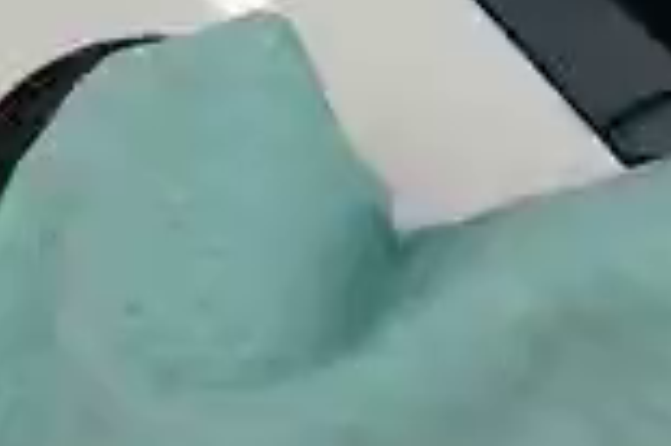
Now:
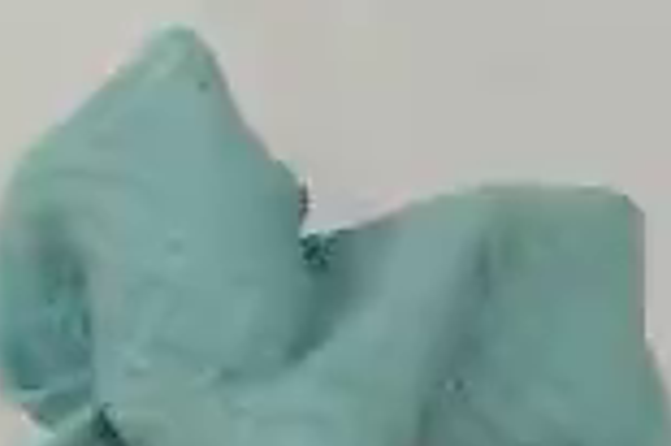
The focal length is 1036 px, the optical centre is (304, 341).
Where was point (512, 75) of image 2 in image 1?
out of view
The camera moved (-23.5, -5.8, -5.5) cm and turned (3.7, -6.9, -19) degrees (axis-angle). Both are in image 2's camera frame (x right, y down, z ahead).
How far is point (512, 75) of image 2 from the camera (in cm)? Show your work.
Same point in image 1: out of view, so can't triangulate
Estimated depth ≈ 35.1 cm
